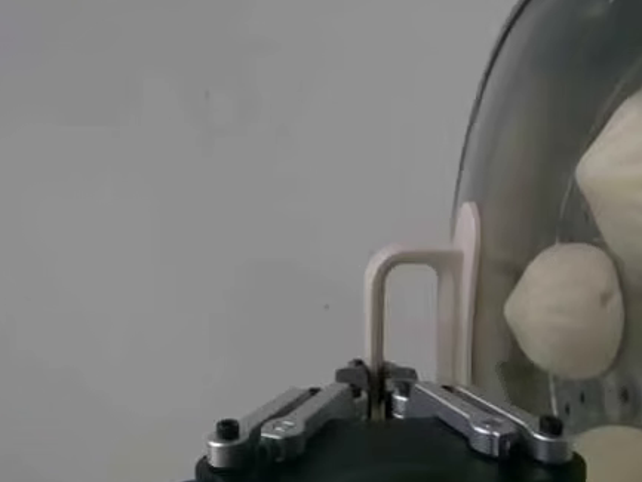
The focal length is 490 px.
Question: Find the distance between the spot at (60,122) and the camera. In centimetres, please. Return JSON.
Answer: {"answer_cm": 54.8}

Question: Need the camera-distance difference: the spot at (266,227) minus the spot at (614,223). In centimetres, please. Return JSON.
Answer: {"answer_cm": 33.4}

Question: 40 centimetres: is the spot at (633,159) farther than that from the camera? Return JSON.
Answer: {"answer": false}

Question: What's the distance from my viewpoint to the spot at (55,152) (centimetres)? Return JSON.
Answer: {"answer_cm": 55.3}

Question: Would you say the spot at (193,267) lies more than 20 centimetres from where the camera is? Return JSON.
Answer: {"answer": true}

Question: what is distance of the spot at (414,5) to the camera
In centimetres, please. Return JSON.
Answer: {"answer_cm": 49.6}

